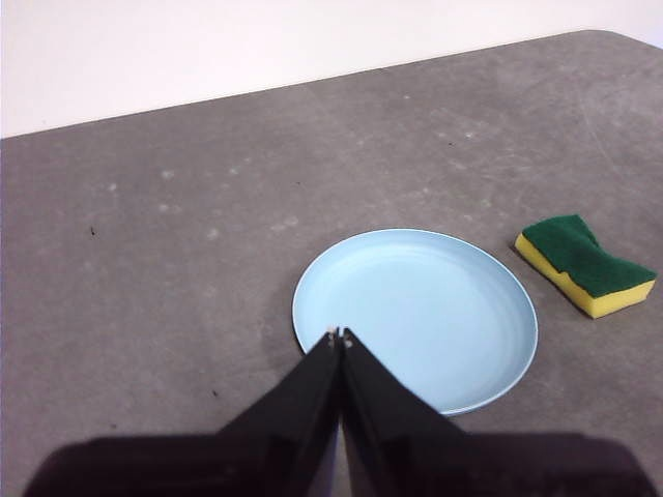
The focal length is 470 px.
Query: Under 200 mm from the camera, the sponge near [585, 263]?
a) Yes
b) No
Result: b
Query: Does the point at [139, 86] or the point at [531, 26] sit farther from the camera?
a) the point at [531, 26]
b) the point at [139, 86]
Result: a
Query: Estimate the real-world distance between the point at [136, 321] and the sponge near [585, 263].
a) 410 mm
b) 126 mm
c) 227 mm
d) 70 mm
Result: a
